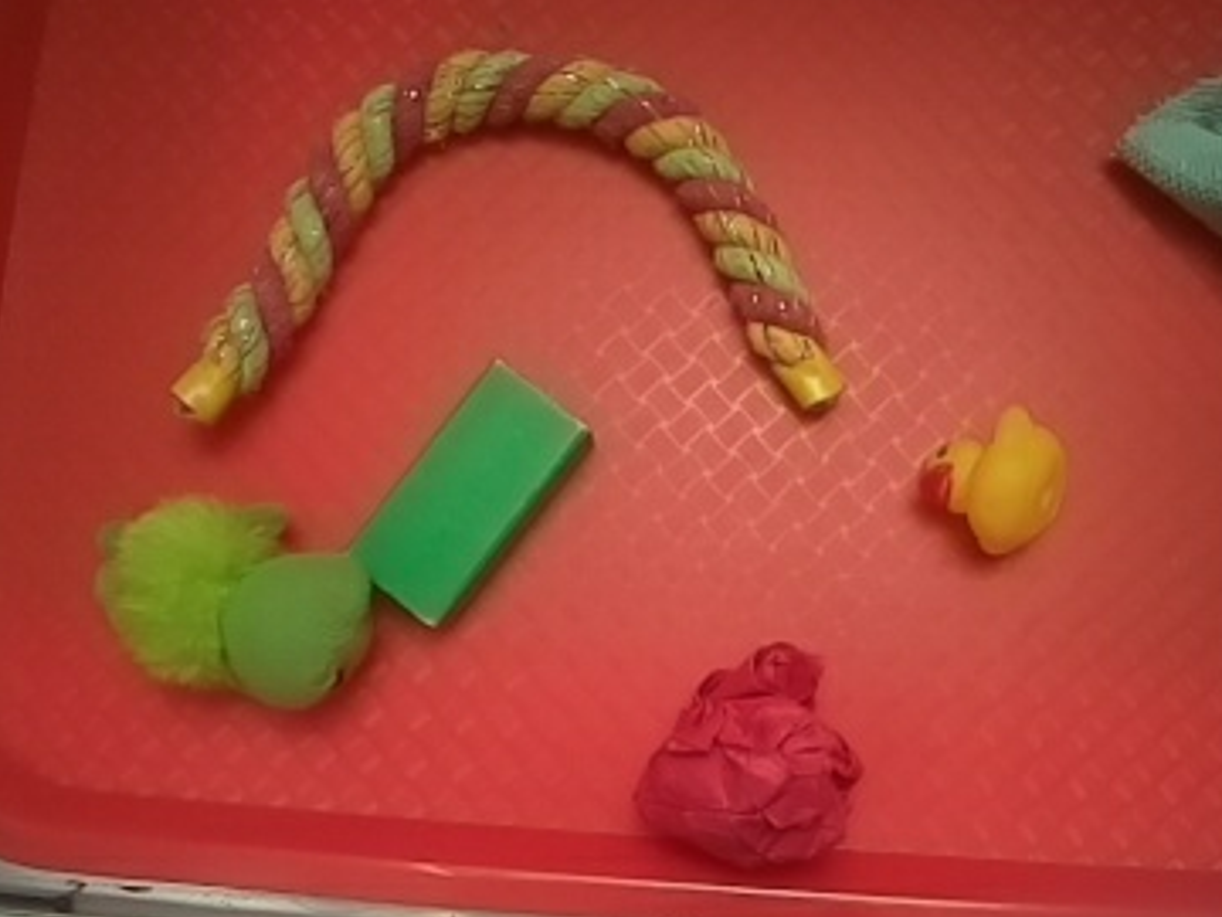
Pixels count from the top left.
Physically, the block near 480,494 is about 6.1 cm in length.
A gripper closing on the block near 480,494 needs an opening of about 3.1 cm.
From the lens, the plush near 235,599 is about 26.0 cm away.
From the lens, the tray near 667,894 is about 26.8 cm away.
